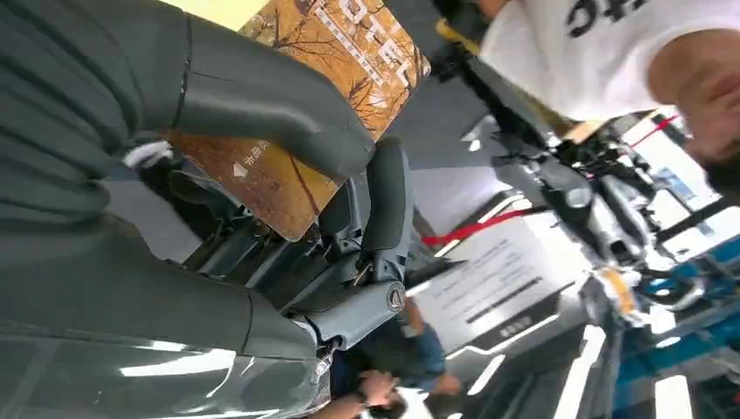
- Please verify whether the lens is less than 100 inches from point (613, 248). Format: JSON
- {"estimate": true}
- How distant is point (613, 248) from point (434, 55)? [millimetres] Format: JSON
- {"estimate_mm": 1318}
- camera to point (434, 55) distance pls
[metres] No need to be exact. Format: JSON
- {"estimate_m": 2.08}
